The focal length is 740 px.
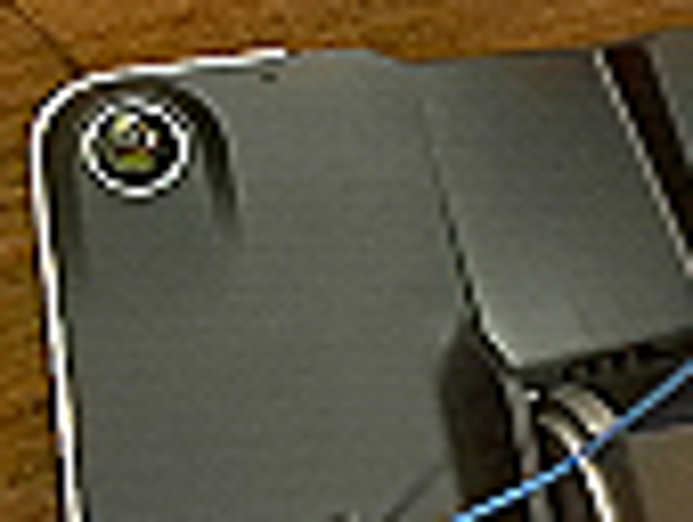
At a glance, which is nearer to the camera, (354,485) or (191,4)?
(354,485)

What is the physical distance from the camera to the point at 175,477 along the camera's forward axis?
41.0cm

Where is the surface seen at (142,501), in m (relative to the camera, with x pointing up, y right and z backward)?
(-0.123, -0.102, -0.405)

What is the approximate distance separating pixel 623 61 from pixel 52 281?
42.7 centimetres

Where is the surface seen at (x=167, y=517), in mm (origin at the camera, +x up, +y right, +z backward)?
(-132, -90, -404)

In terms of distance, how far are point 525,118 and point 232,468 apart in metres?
0.319

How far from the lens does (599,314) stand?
0.483 meters

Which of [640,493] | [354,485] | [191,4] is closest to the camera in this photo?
[640,493]

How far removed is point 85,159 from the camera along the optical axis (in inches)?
17.06

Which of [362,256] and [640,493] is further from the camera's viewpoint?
[362,256]

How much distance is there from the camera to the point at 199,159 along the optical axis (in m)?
0.446

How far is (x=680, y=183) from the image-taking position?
509 millimetres

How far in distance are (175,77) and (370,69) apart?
120 millimetres

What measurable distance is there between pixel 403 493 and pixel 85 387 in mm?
177

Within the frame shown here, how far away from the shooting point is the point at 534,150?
1.733 feet

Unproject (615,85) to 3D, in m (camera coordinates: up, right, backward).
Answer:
(0.140, 0.214, -0.560)

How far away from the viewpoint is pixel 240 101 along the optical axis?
0.464 meters

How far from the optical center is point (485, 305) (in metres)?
0.473

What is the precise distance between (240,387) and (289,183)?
12.2cm

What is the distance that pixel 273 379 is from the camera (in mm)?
425

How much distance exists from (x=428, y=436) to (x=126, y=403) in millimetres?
162

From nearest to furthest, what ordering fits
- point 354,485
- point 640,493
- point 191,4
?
point 640,493
point 354,485
point 191,4
